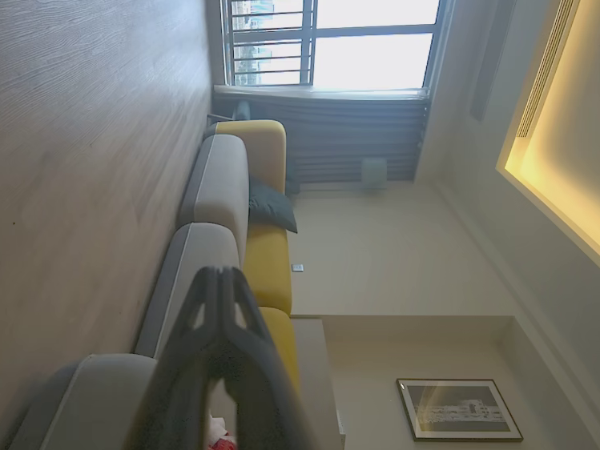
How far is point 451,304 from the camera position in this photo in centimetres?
313.8

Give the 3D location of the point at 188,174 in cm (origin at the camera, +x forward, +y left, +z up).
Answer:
(240.0, 70.7, 32.4)

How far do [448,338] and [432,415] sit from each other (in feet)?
2.044

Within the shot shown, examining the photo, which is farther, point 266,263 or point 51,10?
point 266,263

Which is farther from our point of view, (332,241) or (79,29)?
(332,241)

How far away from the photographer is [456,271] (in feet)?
11.443

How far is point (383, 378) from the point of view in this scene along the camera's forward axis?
2965 mm

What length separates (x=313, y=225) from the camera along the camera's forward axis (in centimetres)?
370.1

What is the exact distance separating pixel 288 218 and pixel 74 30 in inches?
84.25

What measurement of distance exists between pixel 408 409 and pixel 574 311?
4.510 ft

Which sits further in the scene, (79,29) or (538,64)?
(538,64)

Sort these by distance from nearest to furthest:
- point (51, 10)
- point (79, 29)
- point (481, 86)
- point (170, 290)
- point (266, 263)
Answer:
point (51, 10) → point (79, 29) → point (170, 290) → point (266, 263) → point (481, 86)

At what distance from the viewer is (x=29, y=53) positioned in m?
0.741

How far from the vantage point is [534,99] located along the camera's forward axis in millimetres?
3527

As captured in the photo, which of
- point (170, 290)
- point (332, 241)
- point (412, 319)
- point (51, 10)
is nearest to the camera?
point (51, 10)

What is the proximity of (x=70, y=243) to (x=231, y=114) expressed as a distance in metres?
2.932

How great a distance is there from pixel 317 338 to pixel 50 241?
2.121 meters

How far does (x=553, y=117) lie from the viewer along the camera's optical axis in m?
3.475

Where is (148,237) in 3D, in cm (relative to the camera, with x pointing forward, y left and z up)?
(155.3, 63.2, -5.1)

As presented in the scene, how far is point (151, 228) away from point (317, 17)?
3253mm

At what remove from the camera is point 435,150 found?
4518 mm

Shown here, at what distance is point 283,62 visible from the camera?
13.326ft

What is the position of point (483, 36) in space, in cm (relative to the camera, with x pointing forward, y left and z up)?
(401.3, -170.5, 178.7)
